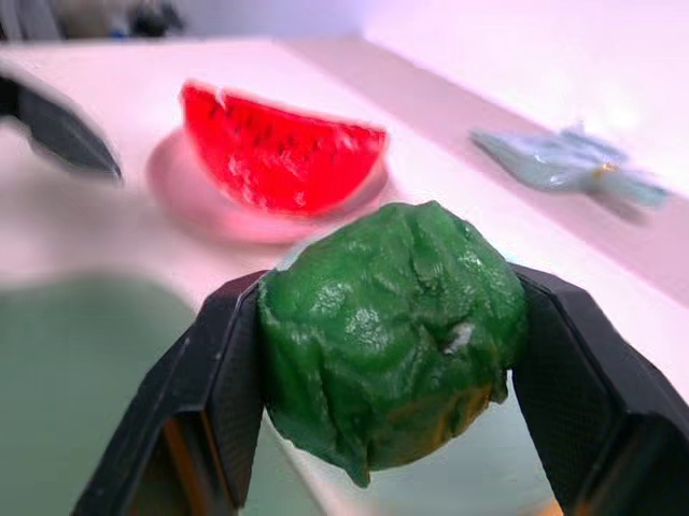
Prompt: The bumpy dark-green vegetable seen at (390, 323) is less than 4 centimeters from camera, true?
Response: No.

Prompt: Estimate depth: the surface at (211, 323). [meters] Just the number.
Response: 0.071

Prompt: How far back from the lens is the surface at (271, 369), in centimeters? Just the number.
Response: 7.7

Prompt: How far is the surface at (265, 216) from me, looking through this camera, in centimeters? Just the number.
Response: 33.7

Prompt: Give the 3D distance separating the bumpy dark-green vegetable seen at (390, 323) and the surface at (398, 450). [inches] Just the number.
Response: 1.0

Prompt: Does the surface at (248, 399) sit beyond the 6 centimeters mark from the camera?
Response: Yes.

